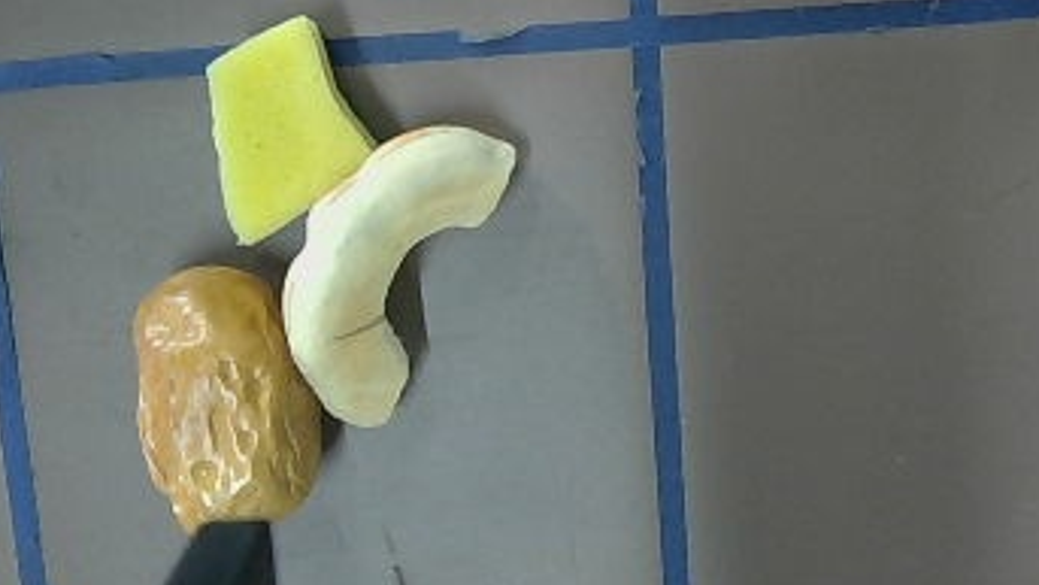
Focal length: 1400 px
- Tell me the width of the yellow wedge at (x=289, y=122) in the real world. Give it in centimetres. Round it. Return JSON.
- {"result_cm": 5}
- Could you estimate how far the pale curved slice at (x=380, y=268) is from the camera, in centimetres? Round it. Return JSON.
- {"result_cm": 48}
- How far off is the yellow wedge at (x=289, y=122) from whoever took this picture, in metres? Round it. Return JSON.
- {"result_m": 0.49}
